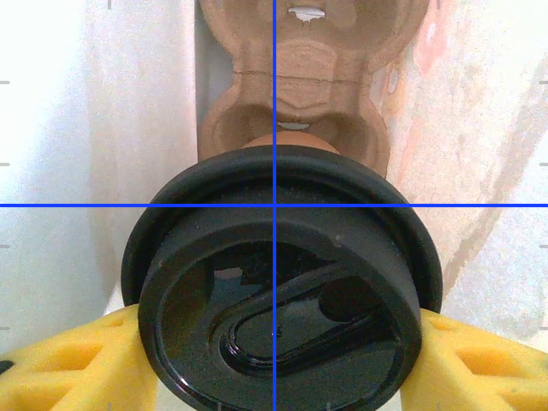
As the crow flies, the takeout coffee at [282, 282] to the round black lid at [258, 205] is 0.7 inches.
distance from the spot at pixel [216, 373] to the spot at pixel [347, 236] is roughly 1.9 inches
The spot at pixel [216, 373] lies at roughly 3.3 inches from the camera.
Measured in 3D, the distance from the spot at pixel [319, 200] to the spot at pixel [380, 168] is 4.7 inches.
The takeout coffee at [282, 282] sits 2.9 inches from the camera.
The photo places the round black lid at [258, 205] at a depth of 2.7 inches.
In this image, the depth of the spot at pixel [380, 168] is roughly 7.2 inches.
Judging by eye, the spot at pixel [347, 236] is 2.6 inches from the camera.
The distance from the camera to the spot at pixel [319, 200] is 2.9 inches.
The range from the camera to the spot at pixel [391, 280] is 2.7 inches.
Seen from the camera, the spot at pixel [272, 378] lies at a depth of 3.3 inches.
